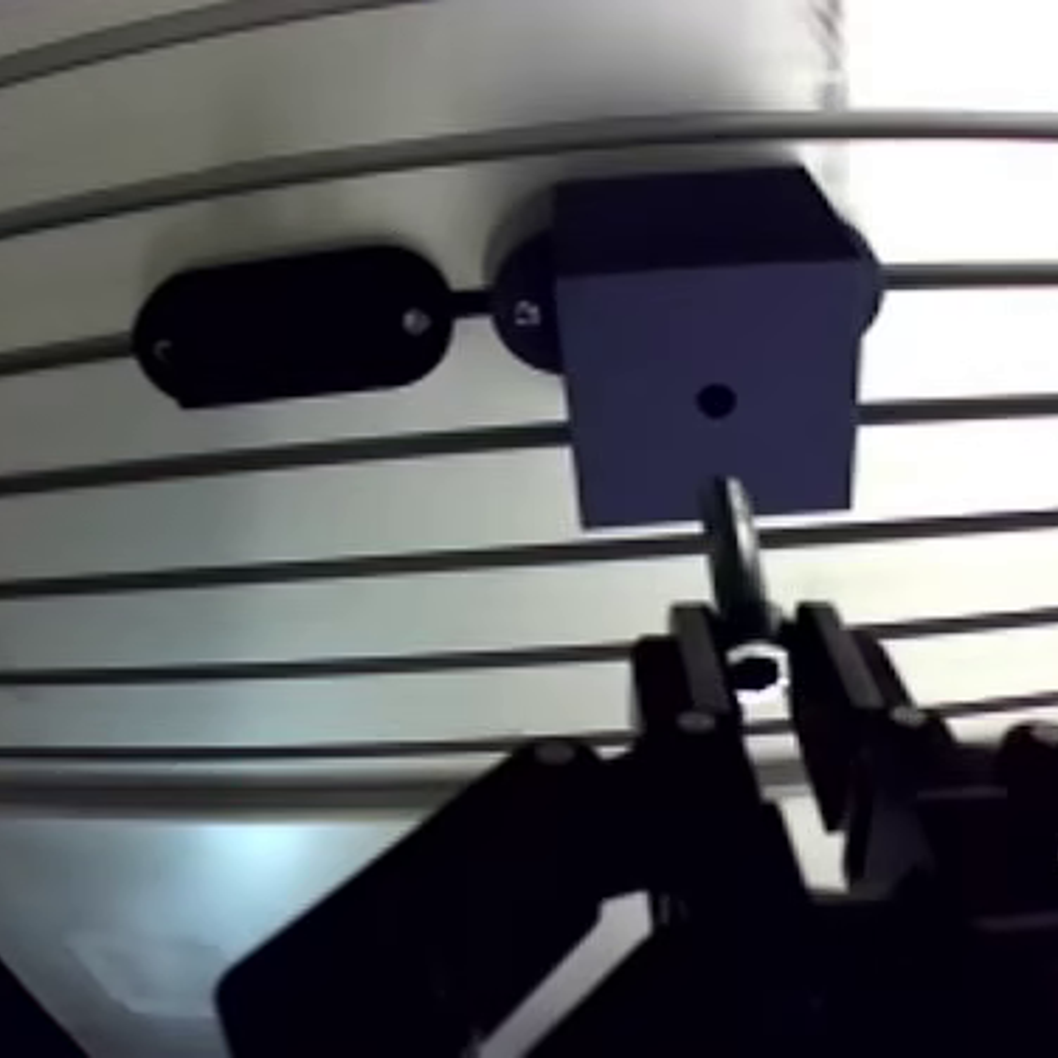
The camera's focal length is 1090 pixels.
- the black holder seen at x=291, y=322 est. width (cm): 4.4
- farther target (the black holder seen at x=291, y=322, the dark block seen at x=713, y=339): black holder
